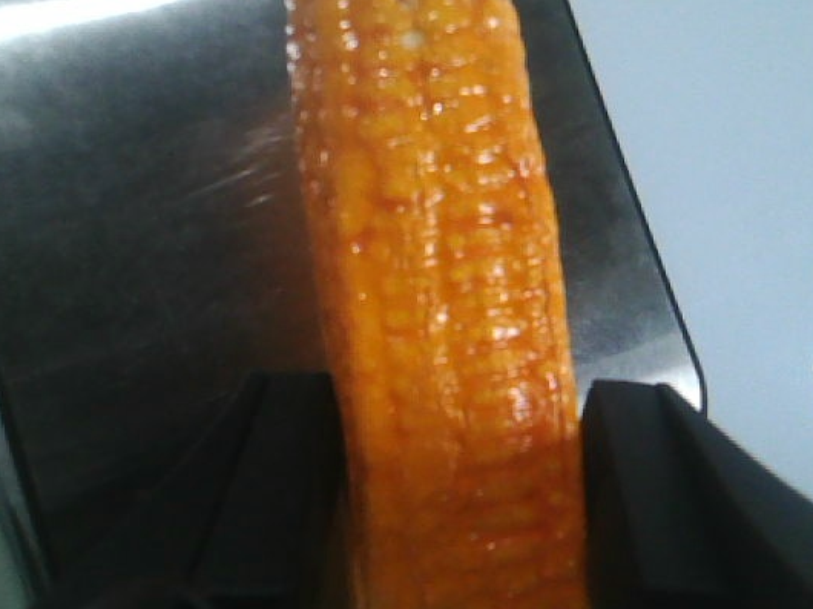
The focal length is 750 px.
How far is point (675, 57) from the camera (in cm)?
24.4
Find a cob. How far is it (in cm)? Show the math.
Location: (436, 310)
Edges: (322, 309), (561, 279)
Span in the image = sqrt((561 - 322)^2 + (309 - 279)^2) = 241 px
Physical span: about 3.3 cm
Depth = focal length * physical span / span in the image = 750 * 3.3 / 241 = 10.3 cm
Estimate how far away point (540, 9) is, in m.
0.182
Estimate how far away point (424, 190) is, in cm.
9.9
